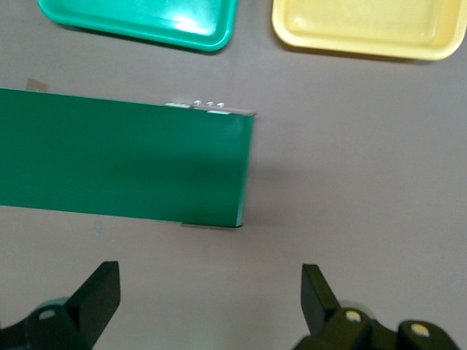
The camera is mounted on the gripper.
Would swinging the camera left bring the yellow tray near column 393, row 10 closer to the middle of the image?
no
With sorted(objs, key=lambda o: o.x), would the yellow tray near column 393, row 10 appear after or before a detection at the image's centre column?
after
